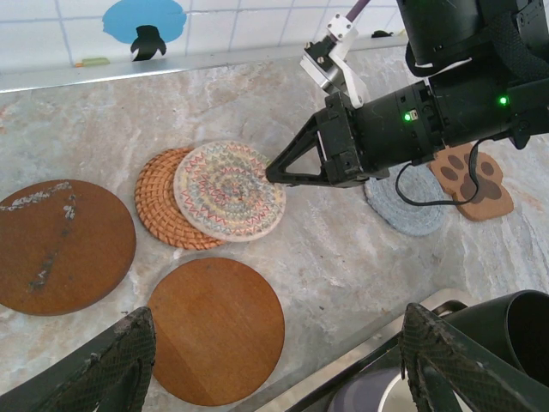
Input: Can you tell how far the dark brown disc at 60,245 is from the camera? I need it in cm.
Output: 25.4 cm
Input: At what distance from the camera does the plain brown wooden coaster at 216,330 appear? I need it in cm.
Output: 25.5 cm
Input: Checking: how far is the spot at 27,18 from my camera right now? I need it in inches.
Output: 12.5 in
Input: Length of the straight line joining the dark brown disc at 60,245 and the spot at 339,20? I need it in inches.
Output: 11.0 in
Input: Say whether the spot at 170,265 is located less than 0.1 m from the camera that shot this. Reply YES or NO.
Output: NO
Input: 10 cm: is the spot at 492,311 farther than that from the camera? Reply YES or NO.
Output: YES
